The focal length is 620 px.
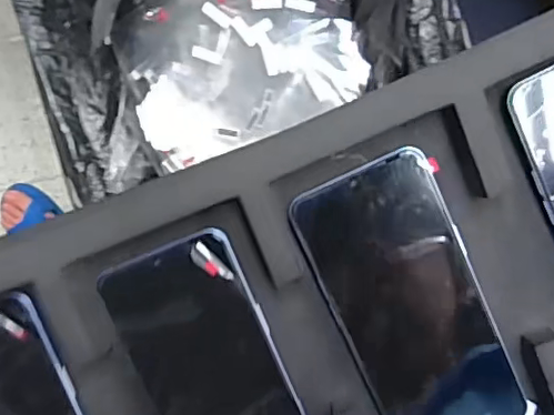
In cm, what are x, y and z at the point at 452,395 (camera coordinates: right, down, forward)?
(13.8, 14.8, 46.4)

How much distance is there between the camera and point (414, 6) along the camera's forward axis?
516 mm

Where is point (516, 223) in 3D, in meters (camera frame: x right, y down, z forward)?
(0.128, 0.009, 0.325)

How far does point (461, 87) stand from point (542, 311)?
5.03 inches

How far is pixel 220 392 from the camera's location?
0.33 meters

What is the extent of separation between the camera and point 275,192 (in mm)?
316

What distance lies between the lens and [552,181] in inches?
12.27

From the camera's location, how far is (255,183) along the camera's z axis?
31.5cm

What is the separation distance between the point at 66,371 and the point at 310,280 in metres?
0.14

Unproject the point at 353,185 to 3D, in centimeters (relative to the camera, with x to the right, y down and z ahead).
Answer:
(4.0, -1.0, 32.2)

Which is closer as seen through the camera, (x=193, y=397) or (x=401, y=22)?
(x=193, y=397)

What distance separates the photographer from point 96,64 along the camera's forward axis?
63.0cm

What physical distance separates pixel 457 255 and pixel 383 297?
45 millimetres

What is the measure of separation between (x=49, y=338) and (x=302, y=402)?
0.14 metres

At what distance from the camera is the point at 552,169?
1.020 ft

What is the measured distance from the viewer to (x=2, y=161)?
3.723 ft

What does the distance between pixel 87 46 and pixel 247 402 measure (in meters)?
0.41

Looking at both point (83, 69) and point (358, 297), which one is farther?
point (83, 69)

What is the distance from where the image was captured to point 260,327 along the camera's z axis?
1.093ft

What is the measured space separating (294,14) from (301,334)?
0.45 meters
